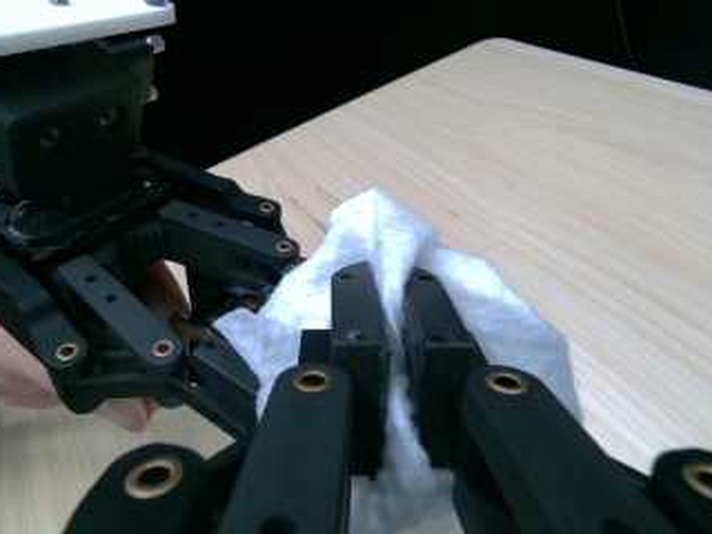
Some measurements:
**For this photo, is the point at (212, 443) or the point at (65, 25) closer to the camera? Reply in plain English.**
That's the point at (65, 25).

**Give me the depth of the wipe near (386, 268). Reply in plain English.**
Estimated at 103 millimetres.

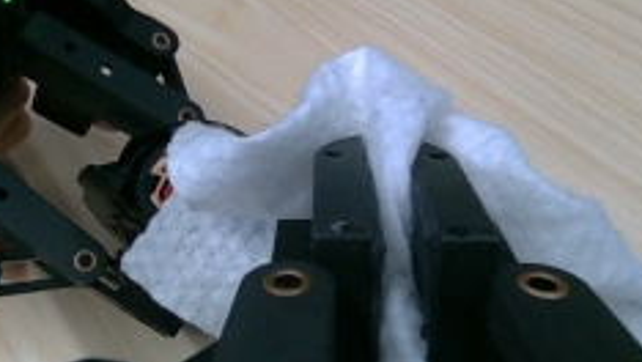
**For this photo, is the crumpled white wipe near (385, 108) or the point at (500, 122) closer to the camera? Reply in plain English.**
That's the crumpled white wipe near (385, 108).

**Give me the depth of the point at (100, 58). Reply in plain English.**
Estimated at 147 millimetres.

